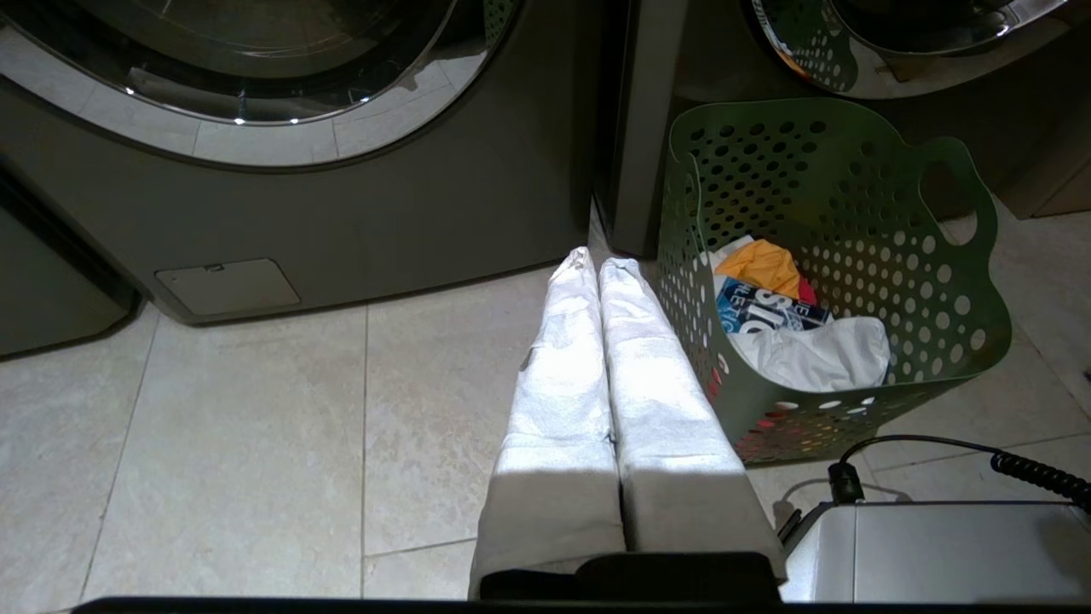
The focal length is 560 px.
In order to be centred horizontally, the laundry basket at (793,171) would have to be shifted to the left.
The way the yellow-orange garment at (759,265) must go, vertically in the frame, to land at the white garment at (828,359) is down.
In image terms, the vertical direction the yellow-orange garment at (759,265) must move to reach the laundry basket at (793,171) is up.
